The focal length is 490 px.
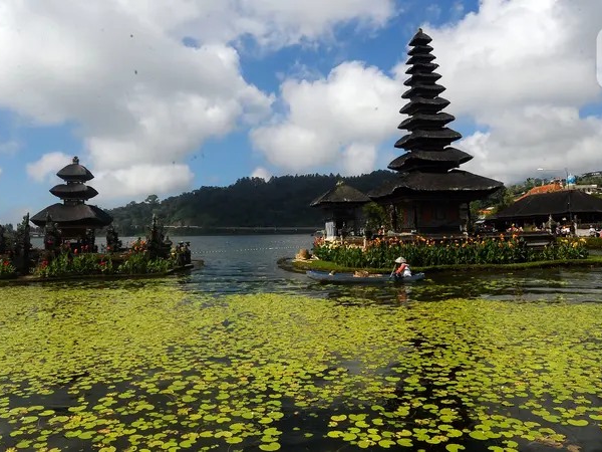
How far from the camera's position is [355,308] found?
51.8ft

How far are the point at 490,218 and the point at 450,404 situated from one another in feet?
219

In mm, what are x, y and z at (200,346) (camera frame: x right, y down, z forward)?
(-2269, 2696, 10958)

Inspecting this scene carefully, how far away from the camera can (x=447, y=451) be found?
5.63 meters

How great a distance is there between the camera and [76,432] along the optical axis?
6247 mm

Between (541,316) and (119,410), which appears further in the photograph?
(541,316)

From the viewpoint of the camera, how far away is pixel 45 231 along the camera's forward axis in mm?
32336

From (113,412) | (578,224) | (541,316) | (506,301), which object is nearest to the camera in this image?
(113,412)

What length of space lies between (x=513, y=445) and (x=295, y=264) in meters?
29.5

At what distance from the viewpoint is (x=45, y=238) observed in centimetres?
3218

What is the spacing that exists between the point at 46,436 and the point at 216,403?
225 centimetres

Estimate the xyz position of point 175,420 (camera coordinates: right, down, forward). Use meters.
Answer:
(-1.71, 2.63, 6.59)

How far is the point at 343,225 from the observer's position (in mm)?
43692

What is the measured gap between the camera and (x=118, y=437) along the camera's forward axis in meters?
6.07

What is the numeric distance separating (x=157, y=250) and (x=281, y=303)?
18.5m

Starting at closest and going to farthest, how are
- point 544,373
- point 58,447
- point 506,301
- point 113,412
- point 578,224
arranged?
point 58,447 → point 113,412 → point 544,373 → point 506,301 → point 578,224

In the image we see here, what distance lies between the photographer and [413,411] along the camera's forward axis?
6865 mm

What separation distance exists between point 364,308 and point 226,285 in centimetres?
1144

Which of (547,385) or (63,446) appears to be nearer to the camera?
(63,446)

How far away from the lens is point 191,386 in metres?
8.08

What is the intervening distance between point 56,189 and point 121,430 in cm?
4192

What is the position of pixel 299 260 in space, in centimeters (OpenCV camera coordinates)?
(-13, 272, 3835)

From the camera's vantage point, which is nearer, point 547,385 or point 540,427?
point 540,427
